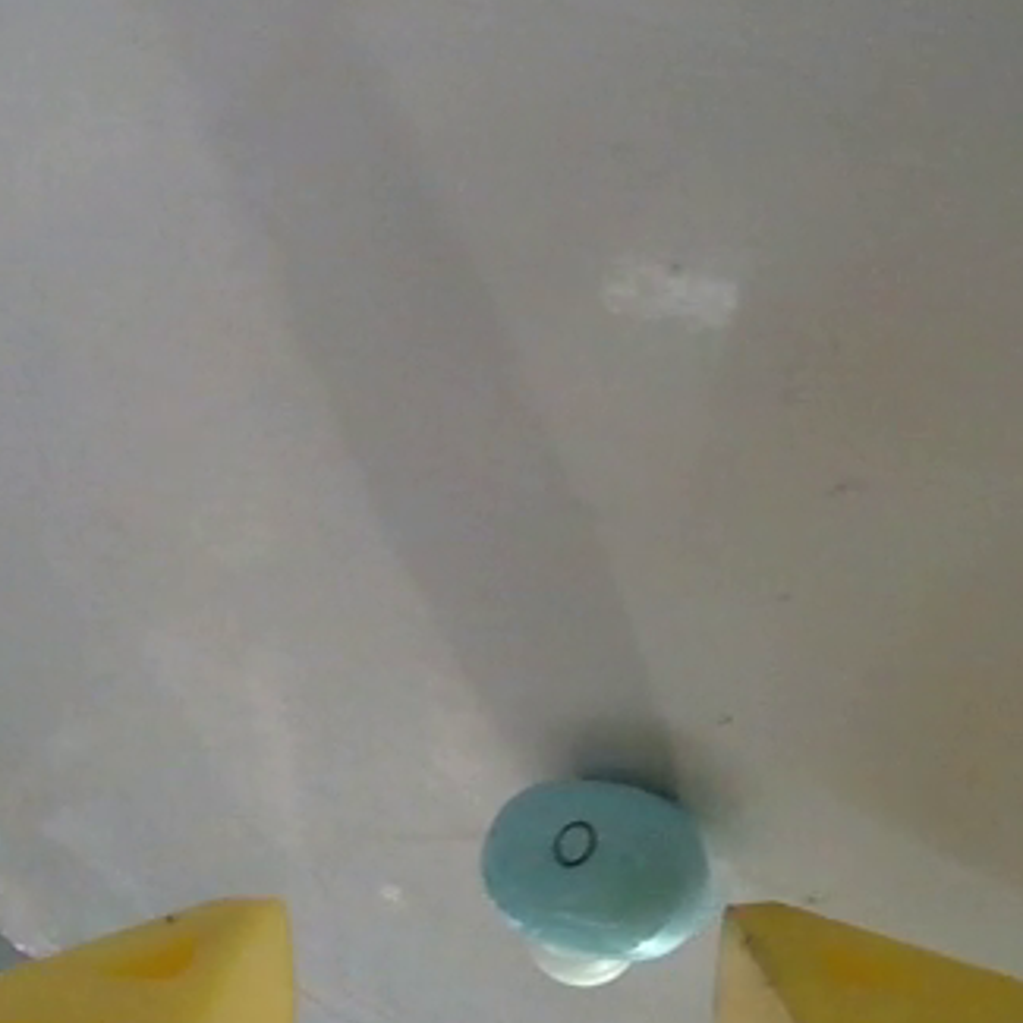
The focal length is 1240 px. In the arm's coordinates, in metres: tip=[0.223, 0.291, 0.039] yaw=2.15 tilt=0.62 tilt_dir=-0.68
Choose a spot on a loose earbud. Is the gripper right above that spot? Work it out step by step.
Loose earbud: at (593, 873)
Where the gripper would land: (623, 806)
Gap right in the picture ≈ 0.000 m
Gap up in the picture ≈ -0.006 m
Picture right, in the arm's axes = (cos(yaw), sin(yaw)) = (cos(2.15), sin(2.15)) = (-0.547, 0.837)
Picture up, in the arm's axes = (-sin(yaw), cos(yaw)) = (-0.837, -0.547)
Move = gap right × picture right + gap up × picture up = 0.000 × (-0.547, 0.837) + (-0.006) × (-0.837, -0.547) = (0.005, 0.003) m
Target = tip + move = (0.223, 0.291) + (0.005, 0.003) = (0.228, 0.294) m
Distance to move = √(0.005² + 0.003²) = 0.006 m
Lined up (within 0.02 m)? 0.006 < 0.02, so yes
